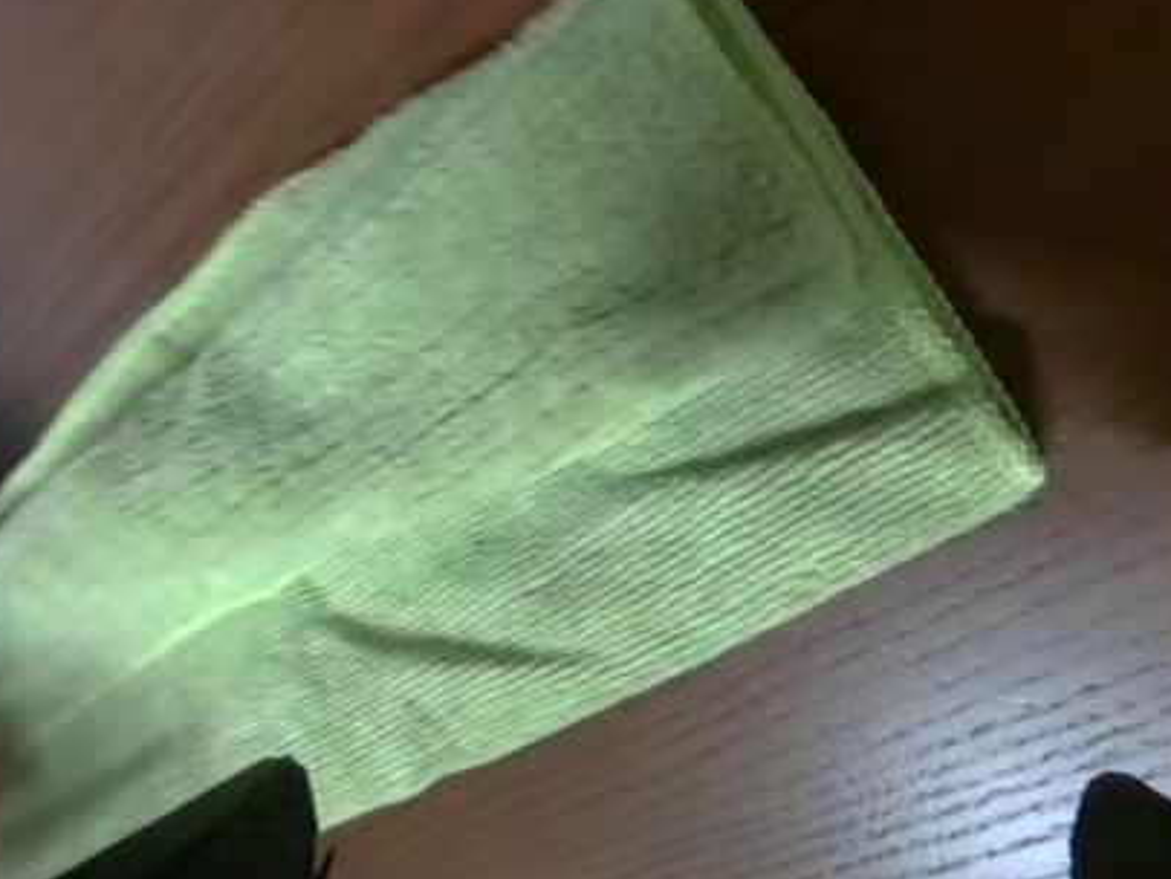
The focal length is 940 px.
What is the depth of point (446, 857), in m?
0.22
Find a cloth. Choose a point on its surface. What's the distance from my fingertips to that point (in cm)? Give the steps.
Where the fingertips would meet: at (686, 843), depth ≈ 9.5 cm
Cloth: at (553, 400), depth ≈ 16.1 cm
Forward = object depth - fingertip depth = 16.1 - 9.5 = 6.6 cm
Right of the fingertips ≈ -2.3 cm
Down from the fingertips ≈ -5.2 cm
Distance = √(forward² + right² + down²) = √(6.6² + (-2.3)² + (-5.2)²) = 8.7 cm
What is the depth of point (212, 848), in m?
0.07
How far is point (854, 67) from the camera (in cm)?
14.7
